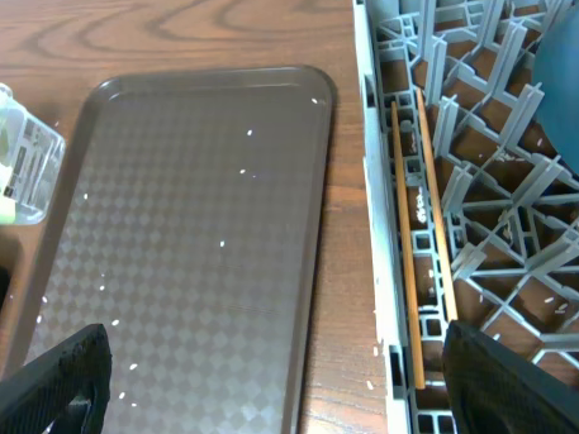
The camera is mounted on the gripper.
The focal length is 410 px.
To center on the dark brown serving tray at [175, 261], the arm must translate left.
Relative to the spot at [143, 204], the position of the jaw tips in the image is lower.
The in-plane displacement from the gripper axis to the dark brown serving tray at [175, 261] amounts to 4.0 inches left and 5.7 inches down.
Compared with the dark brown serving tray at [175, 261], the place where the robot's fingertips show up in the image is lower.
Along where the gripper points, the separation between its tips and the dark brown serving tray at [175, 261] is 10.6 inches.
